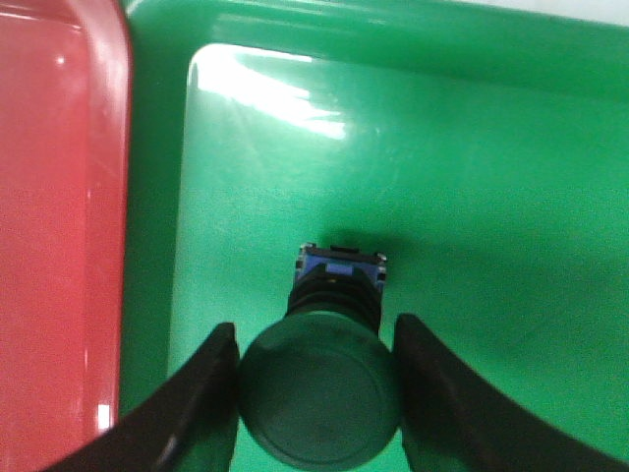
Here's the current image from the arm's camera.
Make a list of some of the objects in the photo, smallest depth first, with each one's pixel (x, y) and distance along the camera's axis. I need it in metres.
1. green plastic tray: [485, 151], 0.178 m
2. red plastic tray: [65, 69], 0.184 m

